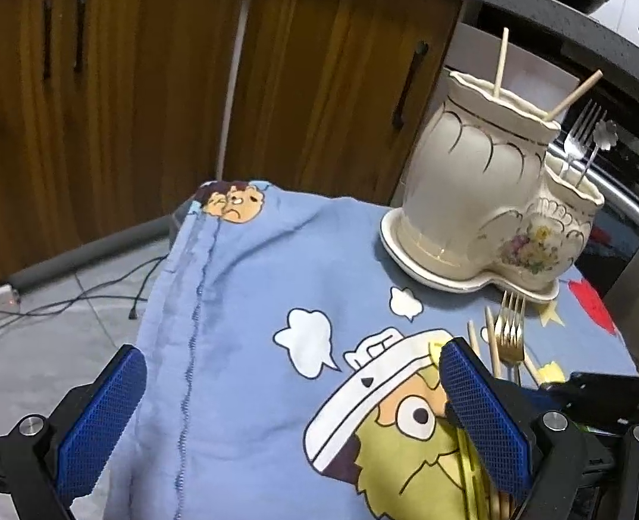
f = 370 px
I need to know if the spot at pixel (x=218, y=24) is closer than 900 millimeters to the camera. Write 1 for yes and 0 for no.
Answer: 1
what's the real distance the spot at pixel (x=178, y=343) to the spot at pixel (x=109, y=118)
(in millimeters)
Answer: 625 millimeters
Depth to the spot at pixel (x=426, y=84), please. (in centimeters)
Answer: Looks like 50.3 centimeters.
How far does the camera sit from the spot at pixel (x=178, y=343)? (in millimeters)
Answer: Around 181 millimeters.
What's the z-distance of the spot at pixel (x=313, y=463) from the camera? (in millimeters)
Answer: Somewhere near 155 millimeters.
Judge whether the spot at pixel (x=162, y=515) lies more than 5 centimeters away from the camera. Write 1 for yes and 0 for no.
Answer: 1
